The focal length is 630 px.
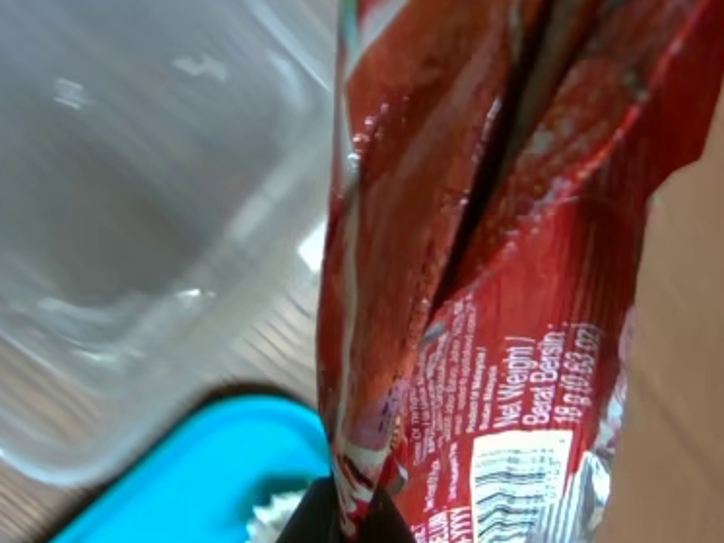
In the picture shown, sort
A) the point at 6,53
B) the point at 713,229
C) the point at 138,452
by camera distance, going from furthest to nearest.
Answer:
1. the point at 713,229
2. the point at 138,452
3. the point at 6,53

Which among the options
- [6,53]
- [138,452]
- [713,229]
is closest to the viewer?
[6,53]

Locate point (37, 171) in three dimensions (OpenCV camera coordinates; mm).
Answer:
(-136, -42, 262)

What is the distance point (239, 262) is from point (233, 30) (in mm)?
103

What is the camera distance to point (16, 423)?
275 mm

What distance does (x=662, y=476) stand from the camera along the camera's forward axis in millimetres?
384

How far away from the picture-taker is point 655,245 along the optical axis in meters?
0.359

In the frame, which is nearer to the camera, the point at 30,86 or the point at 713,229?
the point at 30,86

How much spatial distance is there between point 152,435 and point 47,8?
0.625 feet

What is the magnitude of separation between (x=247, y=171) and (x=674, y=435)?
0.977 ft

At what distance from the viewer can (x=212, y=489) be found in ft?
0.991

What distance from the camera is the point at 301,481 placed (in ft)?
1.027

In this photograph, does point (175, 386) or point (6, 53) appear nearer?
point (6, 53)

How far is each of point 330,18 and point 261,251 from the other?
110mm

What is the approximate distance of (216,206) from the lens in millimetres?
285

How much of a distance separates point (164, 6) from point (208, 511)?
0.232 metres

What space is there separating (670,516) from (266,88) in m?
0.349

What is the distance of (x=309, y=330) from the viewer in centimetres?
30.7

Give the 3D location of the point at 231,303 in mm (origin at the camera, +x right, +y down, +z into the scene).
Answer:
(-61, 15, 295)

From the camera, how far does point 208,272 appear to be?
28.9cm

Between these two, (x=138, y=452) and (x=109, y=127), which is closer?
(x=109, y=127)

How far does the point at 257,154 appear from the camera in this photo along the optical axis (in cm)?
28.6

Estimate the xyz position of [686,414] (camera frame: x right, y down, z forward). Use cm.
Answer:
(19.6, 8.7, 38.2)
